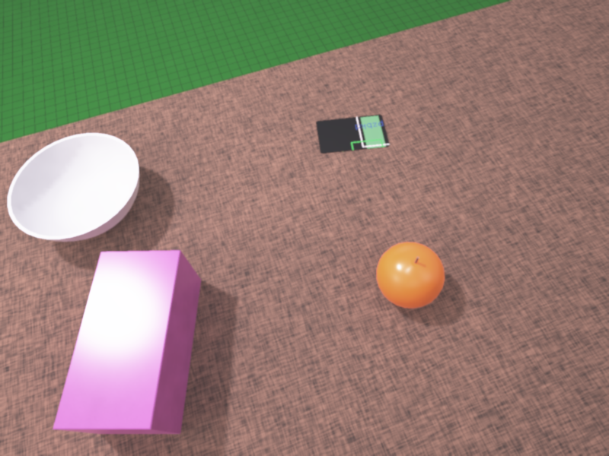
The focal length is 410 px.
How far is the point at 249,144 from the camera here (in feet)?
1.690

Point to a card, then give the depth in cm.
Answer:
[352,134], 51.5 cm

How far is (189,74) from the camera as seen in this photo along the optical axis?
1.873m

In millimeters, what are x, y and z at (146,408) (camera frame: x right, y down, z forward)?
(-117, 134, 303)

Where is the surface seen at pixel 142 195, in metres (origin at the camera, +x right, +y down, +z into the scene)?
(-0.191, -0.038, 0.484)

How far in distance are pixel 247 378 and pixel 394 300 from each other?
15.4cm

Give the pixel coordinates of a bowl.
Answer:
[74, 188]

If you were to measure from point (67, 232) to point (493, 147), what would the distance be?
0.503 metres

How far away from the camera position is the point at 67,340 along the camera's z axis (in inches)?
15.87

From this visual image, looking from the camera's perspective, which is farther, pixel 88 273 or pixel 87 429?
pixel 88 273

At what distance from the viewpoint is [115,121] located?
1.789ft

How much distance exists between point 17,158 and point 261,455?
0.467 metres

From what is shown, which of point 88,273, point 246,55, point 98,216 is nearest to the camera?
point 88,273

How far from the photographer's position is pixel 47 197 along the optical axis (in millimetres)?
468

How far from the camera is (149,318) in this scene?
0.336 metres

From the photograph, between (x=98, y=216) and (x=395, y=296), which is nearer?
(x=395, y=296)

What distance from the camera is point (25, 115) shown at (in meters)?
1.790

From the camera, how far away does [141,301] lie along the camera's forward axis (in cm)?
34.4

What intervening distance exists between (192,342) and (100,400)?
0.335ft

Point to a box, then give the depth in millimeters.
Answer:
(133, 346), 325 millimeters
